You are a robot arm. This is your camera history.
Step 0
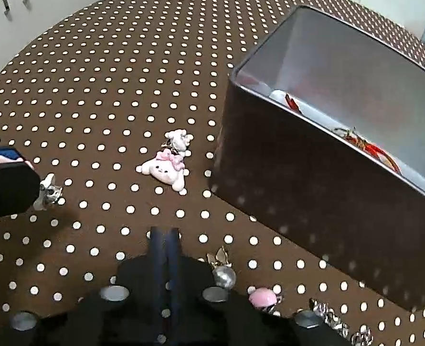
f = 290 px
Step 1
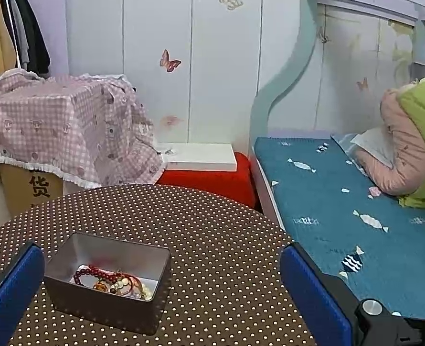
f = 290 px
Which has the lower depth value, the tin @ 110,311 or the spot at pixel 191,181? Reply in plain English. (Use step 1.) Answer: The tin @ 110,311, I think.
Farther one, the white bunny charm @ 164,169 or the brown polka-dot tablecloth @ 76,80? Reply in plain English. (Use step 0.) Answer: The brown polka-dot tablecloth is deeper.
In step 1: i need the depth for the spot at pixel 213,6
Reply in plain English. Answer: Roughly 1483 mm from the viewpoint.
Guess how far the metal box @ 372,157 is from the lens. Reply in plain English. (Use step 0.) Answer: Somewhere near 90 mm.
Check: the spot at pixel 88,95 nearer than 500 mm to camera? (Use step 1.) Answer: No
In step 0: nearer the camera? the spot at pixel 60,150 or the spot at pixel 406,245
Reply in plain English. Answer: That would be the spot at pixel 406,245.
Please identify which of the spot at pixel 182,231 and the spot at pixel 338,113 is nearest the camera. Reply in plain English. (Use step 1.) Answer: The spot at pixel 182,231 is nearer.
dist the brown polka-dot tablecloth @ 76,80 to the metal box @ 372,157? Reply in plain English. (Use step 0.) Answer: Roughly 190 mm in a straight line.
